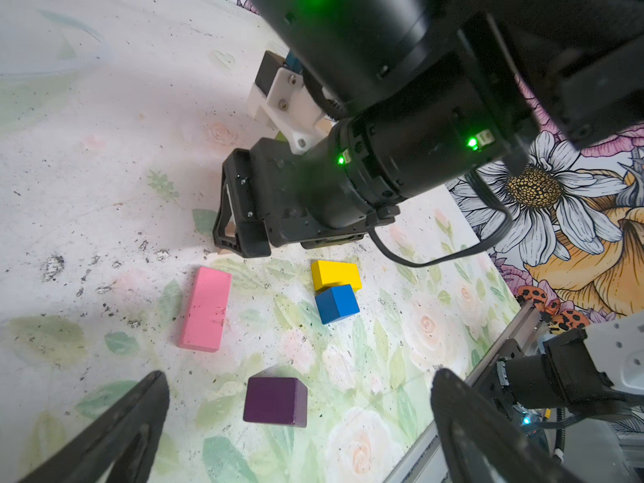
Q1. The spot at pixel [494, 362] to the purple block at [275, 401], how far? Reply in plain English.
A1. I'd say 0.385 meters.

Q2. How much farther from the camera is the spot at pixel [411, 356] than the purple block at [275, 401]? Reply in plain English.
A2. The gap is 0.142 meters.

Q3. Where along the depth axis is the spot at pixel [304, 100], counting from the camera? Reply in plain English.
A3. Roughly 0.194 meters from the viewpoint.

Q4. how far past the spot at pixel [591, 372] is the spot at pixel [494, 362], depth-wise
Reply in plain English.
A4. Looks like 0.094 meters.

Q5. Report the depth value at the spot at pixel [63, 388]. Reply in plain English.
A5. It's about 0.157 meters away.

